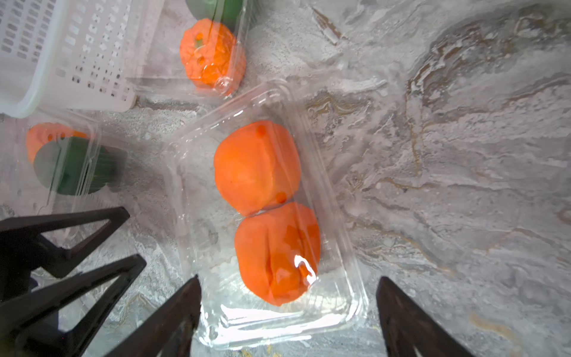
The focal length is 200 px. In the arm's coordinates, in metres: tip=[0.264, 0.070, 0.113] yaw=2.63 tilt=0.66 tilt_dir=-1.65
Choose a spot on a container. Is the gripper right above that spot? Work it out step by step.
Container: pixel (241, 321)
Spot straight below the gripper: (308, 260)
Offset right in the picture ≈ -0.086 m
Offset up in the picture ≈ -0.082 m
Picture right, in the arm's axes = (cos(yaw), sin(yaw)) = (cos(2.63), sin(2.63)) = (-0.872, 0.490)
Picture up, in the arm's axes = (-sin(yaw), cos(yaw)) = (-0.490, -0.872)
Move = offset right · picture right + offset up · picture up = -0.086 · (-0.872, 0.490) + (-0.082) · (-0.490, -0.872) = (0.115, 0.029) m
New position = tip + move = (0.264, 0.070) + (0.115, 0.029) = (0.379, 0.099) m
Length of the move = √(0.115² + 0.029²) = 0.119 m
Lined up (within 0.02 m)? 0.119 ≥ 0.02, so no
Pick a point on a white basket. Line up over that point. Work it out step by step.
White basket: pixel (60, 37)
Spot straight below the gripper: (308, 260)
Offset right in the picture ≈ -0.217 m
Offset up in the picture ≈ 0.175 m
Picture right, in the arm's axes = (cos(yaw), sin(yaw)) = (cos(2.63), sin(2.63)) = (-0.872, 0.490)
Picture up, in the arm's axes = (-sin(yaw), cos(yaw)) = (-0.490, -0.872)
Move = offset right · picture right + offset up · picture up = -0.217 · (-0.872, 0.490) + 0.175 · (-0.490, -0.872) = (0.103, -0.259) m
New position = tip + move = (0.264, 0.070) + (0.103, -0.259) = (0.367, -0.189) m
Length of the move = √(0.103² + (-0.259)²) = 0.279 m
Lined up already (within 0.02 m)? 0.279 ≥ 0.02, so no
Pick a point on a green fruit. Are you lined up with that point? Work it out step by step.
Green fruit: pixel (62, 154)
Spot straight below the gripper: (308, 260)
Offset right in the picture ≈ -0.265 m
Offset up in the picture ≈ 0.084 m
Picture right, in the arm's axes = (cos(yaw), sin(yaw)) = (cos(2.63), sin(2.63)) = (-0.872, 0.490)
Picture up, in the arm's axes = (-sin(yaw), cos(yaw)) = (-0.490, -0.872)
Move = offset right · picture right + offset up · picture up = -0.265 · (-0.872, 0.490) + 0.084 · (-0.490, -0.872) = (0.190, -0.203) m
New position = tip + move = (0.264, 0.070) + (0.190, -0.203) = (0.454, -0.133) m
Length of the move = √(0.190² + (-0.203)²) = 0.278 m
Lined up (within 0.02 m)? 0.278 ≥ 0.02, so no
